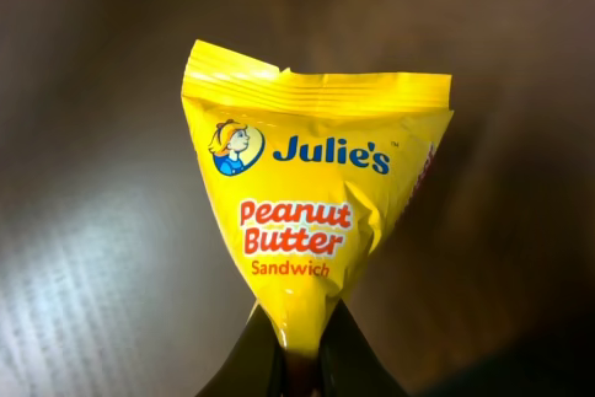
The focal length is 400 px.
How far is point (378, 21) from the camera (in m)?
0.208
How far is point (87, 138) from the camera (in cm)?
19.7
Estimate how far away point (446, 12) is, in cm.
21.0
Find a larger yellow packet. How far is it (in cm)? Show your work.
Position in the image: (316, 143)
Edges: (283, 347), (320, 75)
Size in pixels = sqrt((320 - 283)**2 + (347 - 75)**2) = 275 px
True size ~ 5.7 cm
Distance = focal length * true size / size in pixels = 400 * 5.7 / 275 = 8.3 cm
